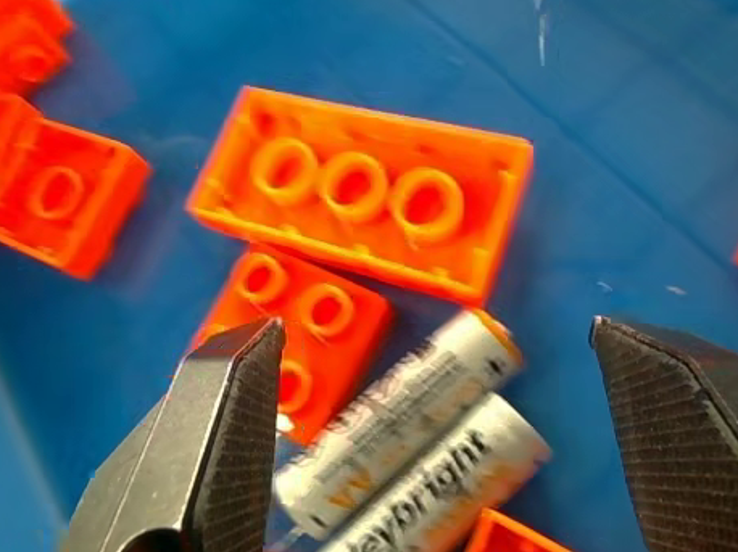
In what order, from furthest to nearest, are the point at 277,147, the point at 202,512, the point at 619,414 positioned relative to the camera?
1. the point at 277,147
2. the point at 619,414
3. the point at 202,512

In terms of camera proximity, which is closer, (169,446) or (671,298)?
(169,446)

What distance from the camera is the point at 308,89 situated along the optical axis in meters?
0.157

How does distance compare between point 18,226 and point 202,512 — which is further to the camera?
point 18,226

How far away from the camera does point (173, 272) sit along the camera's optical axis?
0.480ft

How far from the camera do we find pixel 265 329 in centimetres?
10.2

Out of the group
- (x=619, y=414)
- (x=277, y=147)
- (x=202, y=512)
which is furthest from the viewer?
(x=277, y=147)

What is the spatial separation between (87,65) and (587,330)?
5.86 inches

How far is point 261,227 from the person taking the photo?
13.0 cm

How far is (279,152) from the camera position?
0.137m

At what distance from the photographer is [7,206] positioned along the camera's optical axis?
5.83 inches

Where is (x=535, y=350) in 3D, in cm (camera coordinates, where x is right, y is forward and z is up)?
(3.2, 12.5, -1.5)

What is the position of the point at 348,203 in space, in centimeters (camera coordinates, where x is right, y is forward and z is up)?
(-0.4, 13.1, 1.5)

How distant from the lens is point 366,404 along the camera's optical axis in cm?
11.8

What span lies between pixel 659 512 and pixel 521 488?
3.8 cm

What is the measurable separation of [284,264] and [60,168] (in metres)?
0.063

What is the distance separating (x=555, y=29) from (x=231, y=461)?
0.125 metres

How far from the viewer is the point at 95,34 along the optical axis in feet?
0.589

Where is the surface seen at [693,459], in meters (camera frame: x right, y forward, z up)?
(0.037, 0.073, -0.021)

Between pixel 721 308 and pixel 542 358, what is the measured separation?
3.3cm

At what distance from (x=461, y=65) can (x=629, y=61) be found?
0.119 ft

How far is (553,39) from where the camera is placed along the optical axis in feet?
0.486

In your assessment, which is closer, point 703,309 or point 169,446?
point 169,446
